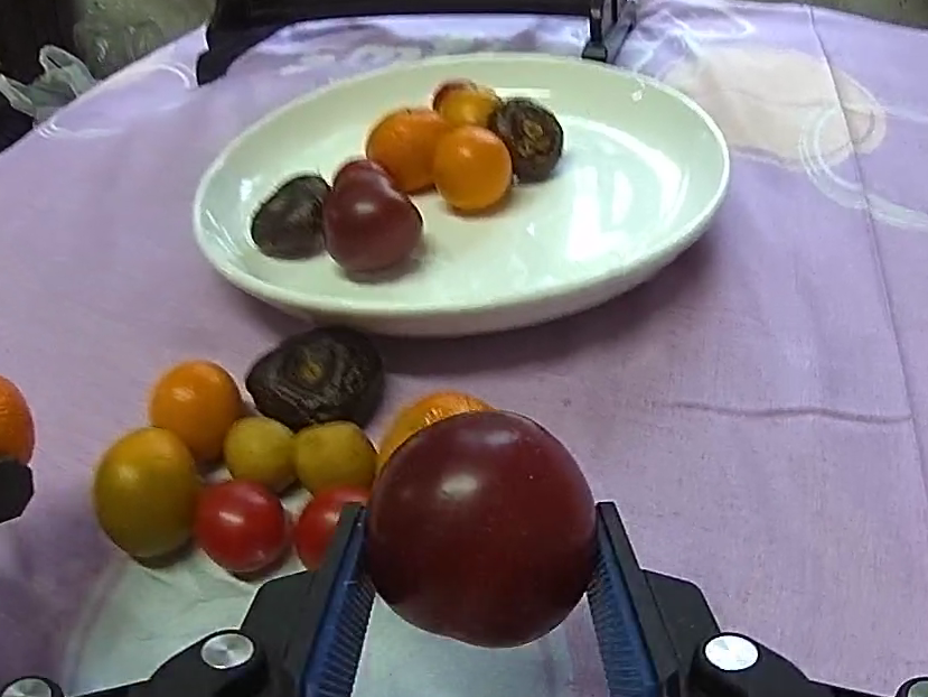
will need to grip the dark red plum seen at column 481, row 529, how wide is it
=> The width of the dark red plum seen at column 481, row 529 is 36mm.
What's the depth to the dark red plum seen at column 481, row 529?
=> Measured from the camera, the dark red plum seen at column 481, row 529 is 95mm away.
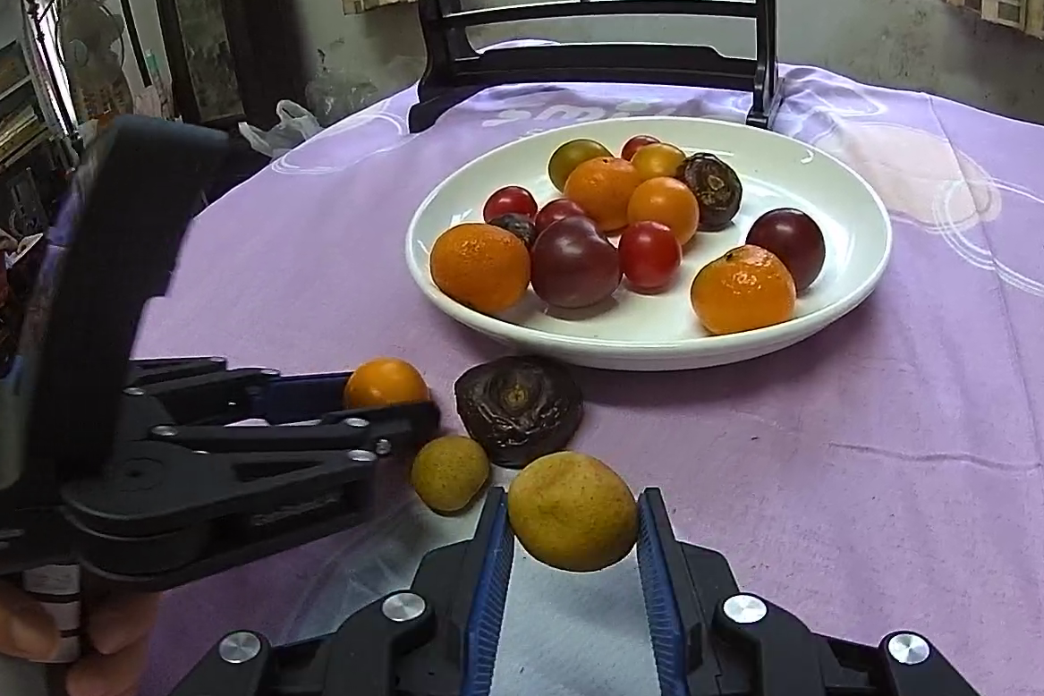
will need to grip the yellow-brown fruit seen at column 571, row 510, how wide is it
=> The width of the yellow-brown fruit seen at column 571, row 510 is 26mm.
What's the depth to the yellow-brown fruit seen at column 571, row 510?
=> Measured from the camera, the yellow-brown fruit seen at column 571, row 510 is 105mm away.
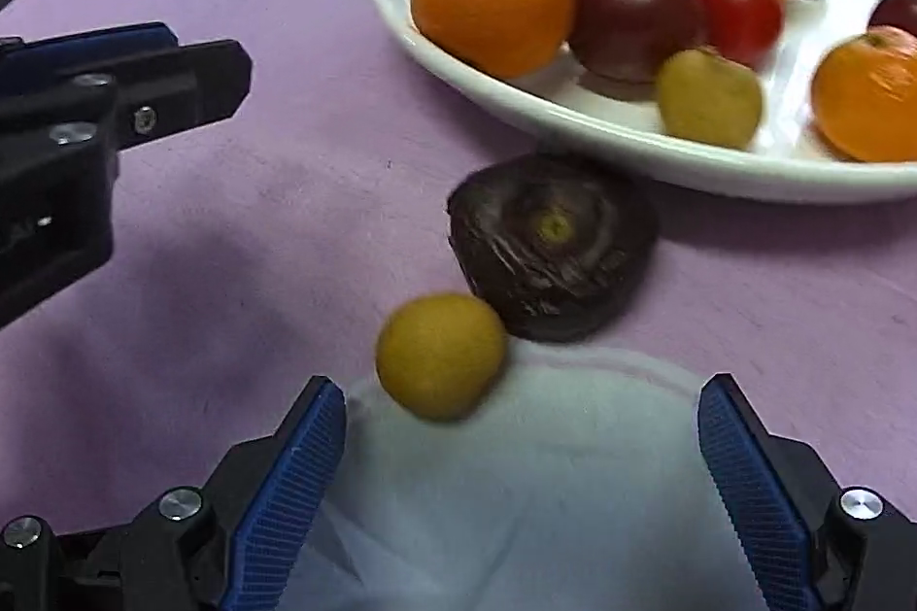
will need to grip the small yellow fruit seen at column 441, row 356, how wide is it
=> The width of the small yellow fruit seen at column 441, row 356 is 28mm.
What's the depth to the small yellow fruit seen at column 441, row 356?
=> Measured from the camera, the small yellow fruit seen at column 441, row 356 is 114mm away.
